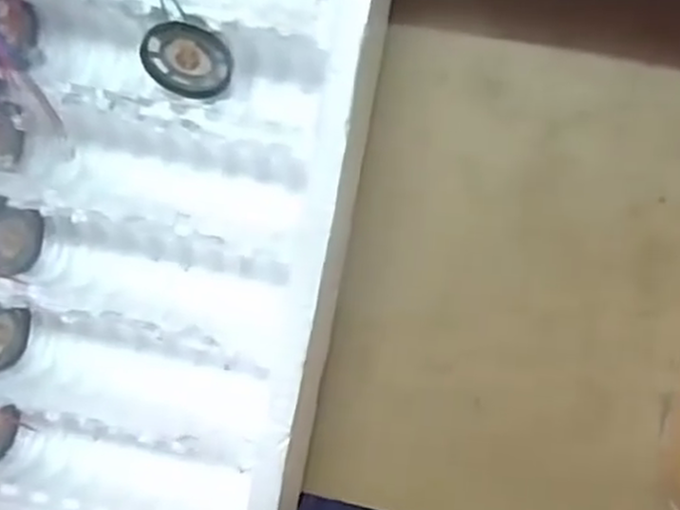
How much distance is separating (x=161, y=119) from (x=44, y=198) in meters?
0.047

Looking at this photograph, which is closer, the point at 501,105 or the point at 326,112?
the point at 326,112

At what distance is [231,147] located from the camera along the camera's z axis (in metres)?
0.259

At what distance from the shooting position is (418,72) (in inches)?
9.99

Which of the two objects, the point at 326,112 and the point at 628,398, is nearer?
the point at 326,112

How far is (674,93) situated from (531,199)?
5.8 centimetres

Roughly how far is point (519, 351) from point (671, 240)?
6.4 cm

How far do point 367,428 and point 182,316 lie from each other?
76 millimetres

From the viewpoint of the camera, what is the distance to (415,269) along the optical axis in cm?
26.1

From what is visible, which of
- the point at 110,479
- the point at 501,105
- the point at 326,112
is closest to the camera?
the point at 326,112

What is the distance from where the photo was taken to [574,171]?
250 millimetres

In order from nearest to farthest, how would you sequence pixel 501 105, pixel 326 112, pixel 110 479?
pixel 326 112
pixel 501 105
pixel 110 479

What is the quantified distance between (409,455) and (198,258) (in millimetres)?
101

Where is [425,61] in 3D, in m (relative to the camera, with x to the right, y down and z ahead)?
(0.029, -0.064, 0.253)

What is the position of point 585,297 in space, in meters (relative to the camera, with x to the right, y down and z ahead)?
(0.086, 0.015, 0.255)

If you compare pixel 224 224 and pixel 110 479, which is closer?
pixel 224 224

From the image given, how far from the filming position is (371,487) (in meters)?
0.271

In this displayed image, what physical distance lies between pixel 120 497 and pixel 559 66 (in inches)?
8.13

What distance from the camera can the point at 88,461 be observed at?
0.285 m

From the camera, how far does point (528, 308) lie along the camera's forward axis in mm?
258

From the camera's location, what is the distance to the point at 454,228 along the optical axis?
10.13 inches

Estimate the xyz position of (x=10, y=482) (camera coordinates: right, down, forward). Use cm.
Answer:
(-11.1, 7.8, 27.0)

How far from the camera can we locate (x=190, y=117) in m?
0.241
